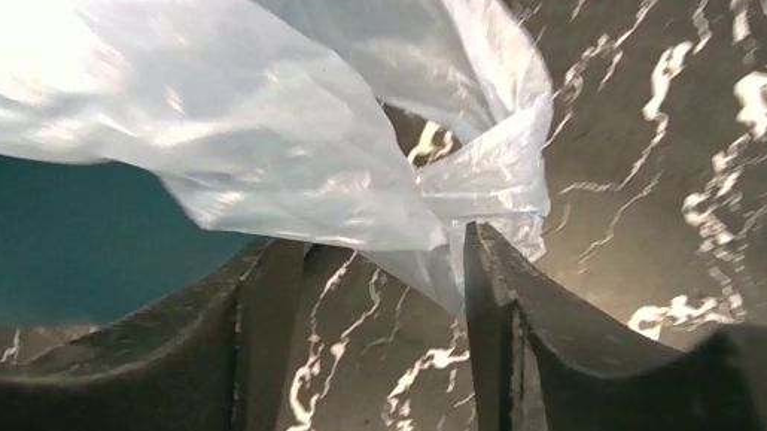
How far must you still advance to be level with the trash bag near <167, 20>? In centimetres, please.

1.2 cm

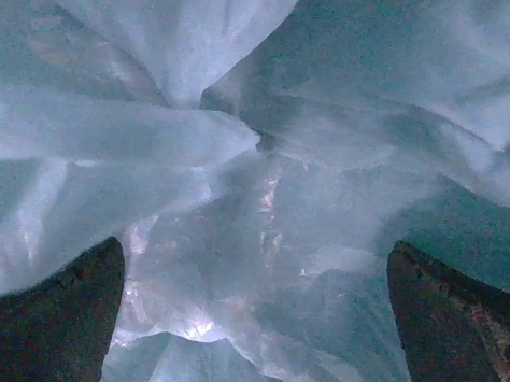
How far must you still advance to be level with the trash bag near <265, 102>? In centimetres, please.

1.1 cm

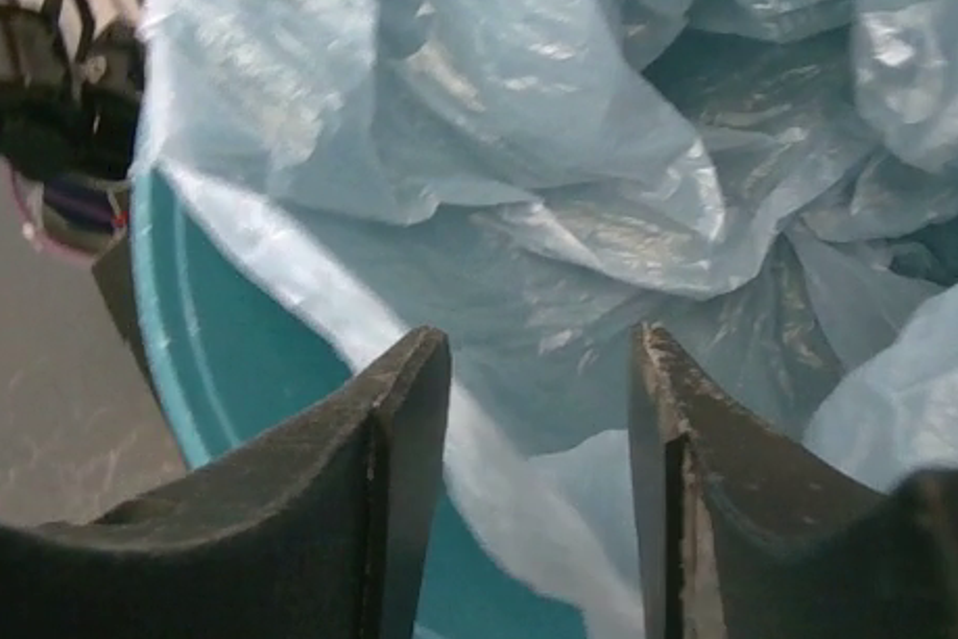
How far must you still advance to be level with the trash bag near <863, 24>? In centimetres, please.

11.1 cm

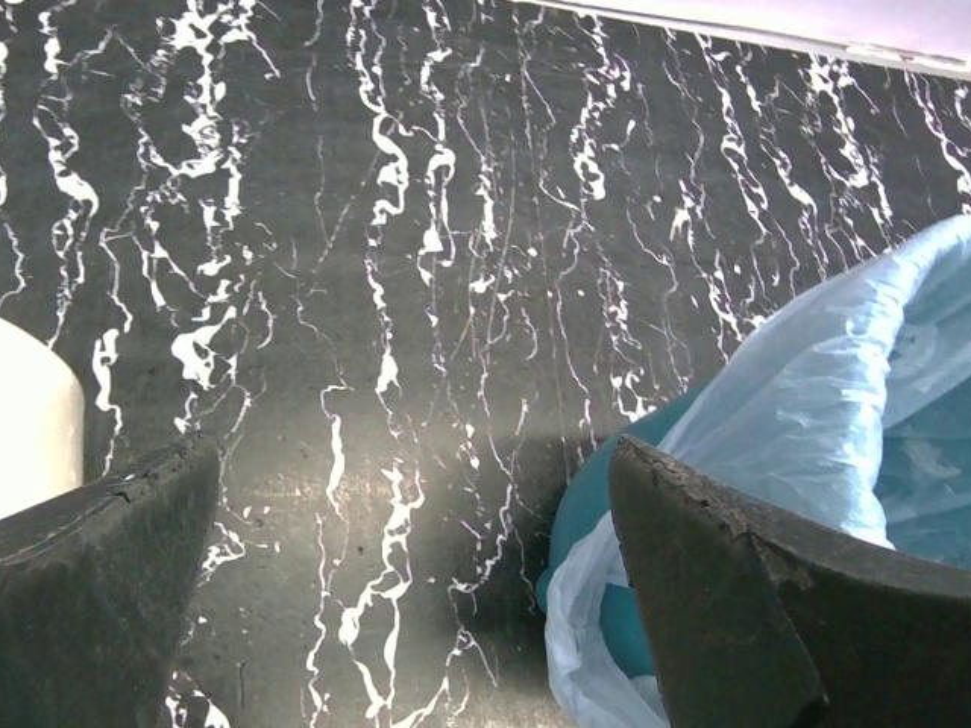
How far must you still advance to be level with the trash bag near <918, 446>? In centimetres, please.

11.1 cm

